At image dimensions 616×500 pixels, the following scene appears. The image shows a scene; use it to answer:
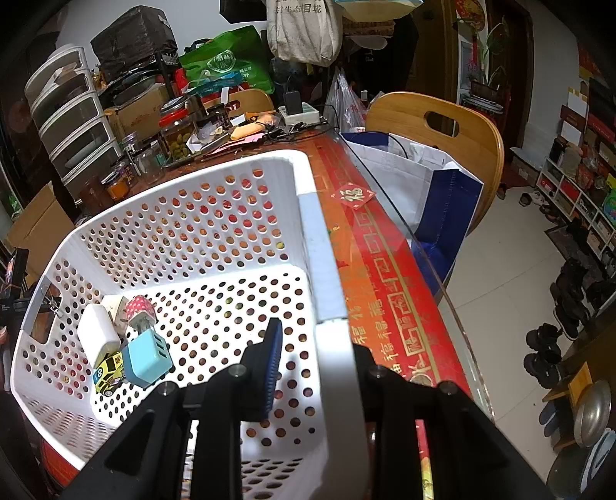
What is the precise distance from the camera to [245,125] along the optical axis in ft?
1.717

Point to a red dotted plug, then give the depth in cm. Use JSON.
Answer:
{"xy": [141, 312], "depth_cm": 19.6}

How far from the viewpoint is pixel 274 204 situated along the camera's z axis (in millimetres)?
178

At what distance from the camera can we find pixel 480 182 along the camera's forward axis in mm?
335

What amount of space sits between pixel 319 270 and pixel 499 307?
1329 millimetres

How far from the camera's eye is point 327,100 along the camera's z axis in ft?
2.234

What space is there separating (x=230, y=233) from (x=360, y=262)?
140mm

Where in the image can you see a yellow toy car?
(107,371)

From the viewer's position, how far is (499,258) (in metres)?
1.103

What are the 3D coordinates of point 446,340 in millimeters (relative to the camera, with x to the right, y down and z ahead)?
(129, 71, 182)

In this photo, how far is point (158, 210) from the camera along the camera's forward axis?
175mm

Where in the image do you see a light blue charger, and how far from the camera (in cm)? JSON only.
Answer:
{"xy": [146, 357], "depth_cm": 15.3}

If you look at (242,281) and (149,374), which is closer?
(149,374)

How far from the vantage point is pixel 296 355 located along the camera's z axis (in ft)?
0.564

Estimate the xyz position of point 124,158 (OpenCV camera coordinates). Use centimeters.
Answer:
(-54.5, -31.4, 50.4)

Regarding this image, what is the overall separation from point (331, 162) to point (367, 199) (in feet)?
0.455

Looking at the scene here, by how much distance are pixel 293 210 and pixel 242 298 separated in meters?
0.093

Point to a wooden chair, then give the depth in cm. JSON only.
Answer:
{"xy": [435, 130], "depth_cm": 43.5}

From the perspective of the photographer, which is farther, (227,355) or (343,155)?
(343,155)

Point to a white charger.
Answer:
(98,334)

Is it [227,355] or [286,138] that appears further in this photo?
[286,138]

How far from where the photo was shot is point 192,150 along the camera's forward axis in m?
0.522
